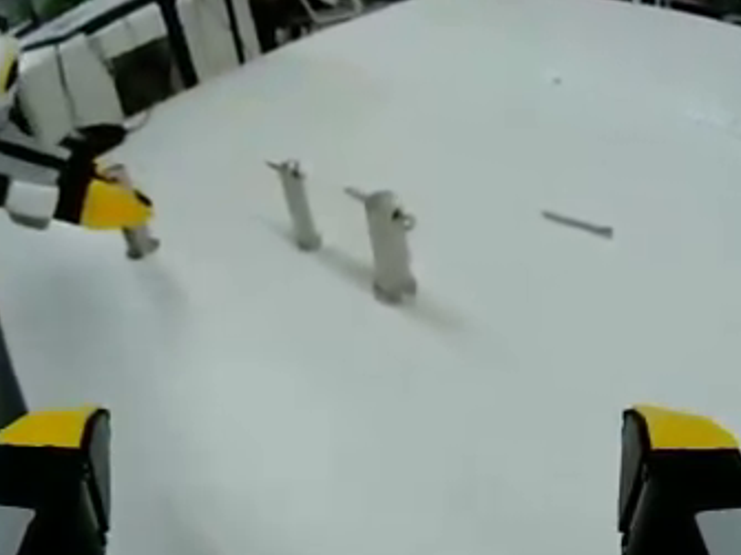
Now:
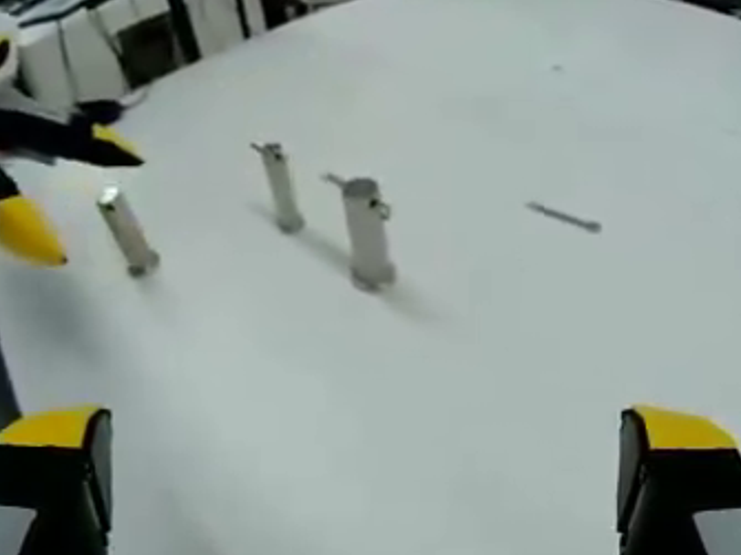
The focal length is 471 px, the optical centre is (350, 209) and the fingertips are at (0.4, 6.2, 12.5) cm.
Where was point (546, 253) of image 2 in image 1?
[559, 261]
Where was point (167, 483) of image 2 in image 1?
[165, 489]
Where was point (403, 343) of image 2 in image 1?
[421, 355]
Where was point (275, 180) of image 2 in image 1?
[292, 198]
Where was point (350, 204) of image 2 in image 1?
[373, 217]
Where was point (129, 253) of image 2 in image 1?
[143, 271]
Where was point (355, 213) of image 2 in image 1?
[377, 226]
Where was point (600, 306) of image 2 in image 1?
[614, 309]
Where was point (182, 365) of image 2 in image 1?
[201, 381]
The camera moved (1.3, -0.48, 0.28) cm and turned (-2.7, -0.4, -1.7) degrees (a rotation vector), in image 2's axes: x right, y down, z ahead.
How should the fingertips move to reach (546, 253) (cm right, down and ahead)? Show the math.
Same point in image 1: (559, 261)
Lens distortion: too large to triangulate
Depth by eye ≈ 27.0 cm
Right of the camera ≈ 12.0 cm
Down from the camera ≈ 2.7 cm
From the fingertips = (right, down, depth) - fingertips = (12.0, 2.7, 27.0) - (0.4, 6.2, 12.5) = (11.6, -3.5, 14.5) cm
Between the fingers? no
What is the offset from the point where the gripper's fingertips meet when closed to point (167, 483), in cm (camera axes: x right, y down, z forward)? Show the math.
Same point in image 1: (165, 489)
Lens distortion: too large to triangulate
Depth by eye ≈ 18.3 cm
Right of the camera ≈ -8.7 cm
Down from the camera ≈ 13.0 cm
From the fingertips = (right, down, depth) - fingertips = (-8.7, 13.0, 18.3) - (0.4, 6.2, 12.5) = (-9.1, 6.8, 5.8) cm
Between the fingers? no
